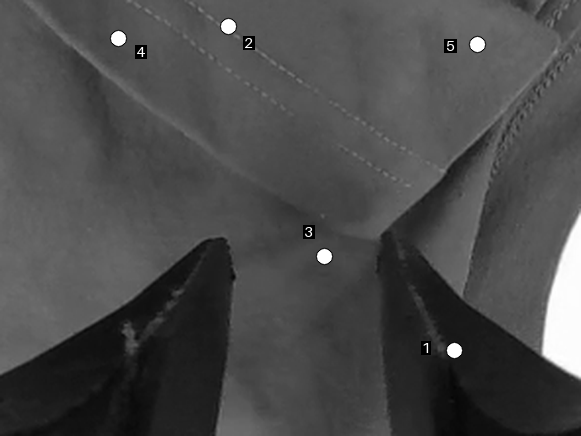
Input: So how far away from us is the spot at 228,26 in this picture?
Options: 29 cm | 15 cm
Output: 15 cm
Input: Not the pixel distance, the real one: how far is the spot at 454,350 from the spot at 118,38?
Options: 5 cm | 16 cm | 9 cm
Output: 9 cm
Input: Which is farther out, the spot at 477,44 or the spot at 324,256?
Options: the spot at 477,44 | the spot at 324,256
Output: the spot at 324,256
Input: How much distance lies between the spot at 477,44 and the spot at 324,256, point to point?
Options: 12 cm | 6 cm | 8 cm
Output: 6 cm
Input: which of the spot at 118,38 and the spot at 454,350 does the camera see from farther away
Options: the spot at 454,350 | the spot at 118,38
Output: the spot at 118,38
